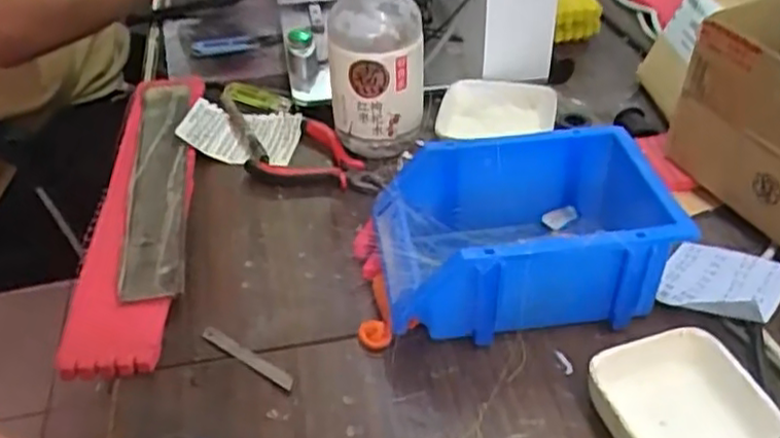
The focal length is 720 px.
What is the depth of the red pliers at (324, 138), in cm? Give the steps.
Edges: (247, 169), (373, 184)
Real size parallel to the image plane: about 10.6 cm
Apparent size = sqrt((373 - 247)^2 + (184 - 169)^2) = 127 px
Distance from the camera = focal length * real size / apparent size = 720 * 10.6 / 127 = 60.1 cm
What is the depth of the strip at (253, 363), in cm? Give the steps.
Edges: (204, 329), (292, 385)
Real size parallel to the image plane: about 6.7 cm
Apparent size = sqrt((292 - 204)^2 + (385 - 329)^2) = 104 px
Distance from the camera = focal length * real size / apparent size = 720 * 6.7 / 104 = 46.4 cm
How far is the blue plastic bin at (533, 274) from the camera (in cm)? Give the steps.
Edges: (383, 270), (700, 229)
Real size parallel to the image plane: about 21.5 cm
Apparent size = sqrt((700 - 383)^2 + (270 - 229)^2) = 320 px
Distance from the camera = focal length * real size / apparent size = 720 * 21.5 / 320 = 48.4 cm
